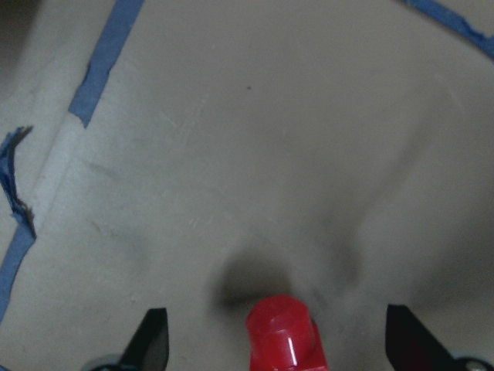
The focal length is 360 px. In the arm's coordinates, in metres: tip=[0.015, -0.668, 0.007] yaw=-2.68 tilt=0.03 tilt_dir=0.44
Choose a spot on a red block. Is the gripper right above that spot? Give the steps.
Red block: pixel (281, 335)
Spot straight below the gripper: (275, 314)
Error right in the image ≈ 0.002 m
Error up in the image ≈ 0.001 m
Image right, in the arm's axes = (cos(yaw), sin(yaw)) = (cos(-2.68), sin(-2.68)) = (-0.895, -0.445)
Image up, in the arm's axes = (-sin(yaw), cos(yaw)) = (0.445, -0.895)
Move = error right × image right + error up × image up = 0.002 × (-0.895, -0.445) + 0.001 × (0.445, -0.895) = (-0.001, -0.002) m
New position = tip + move = (0.015, -0.668) + (-0.001, -0.002) = (0.014, -0.670) m
Length of the move = √((-0.001)² + (-0.002)²) = 0.002 m
Lined up (within 0.02 m)? 0.002 < 0.02, so yes
